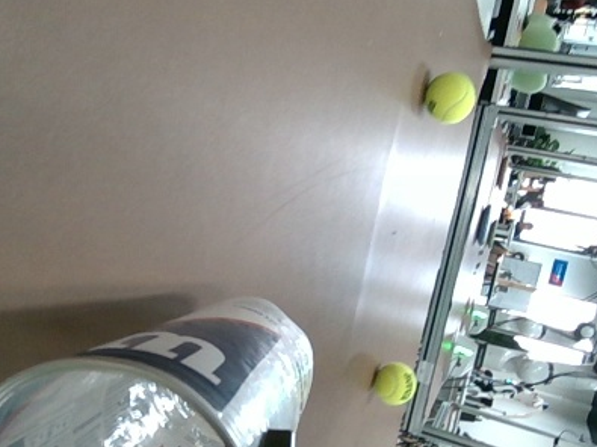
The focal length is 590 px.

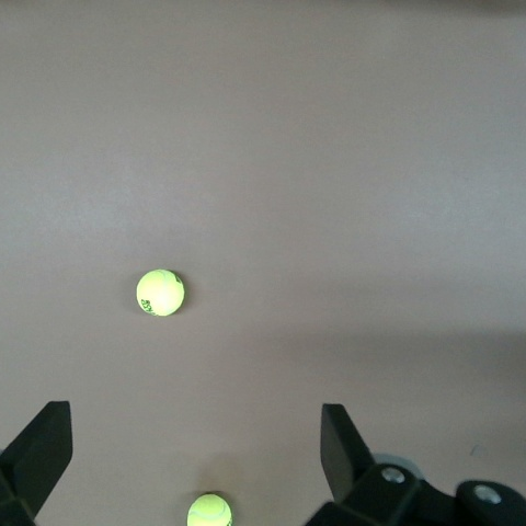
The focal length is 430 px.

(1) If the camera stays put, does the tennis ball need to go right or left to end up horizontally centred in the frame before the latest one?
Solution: left
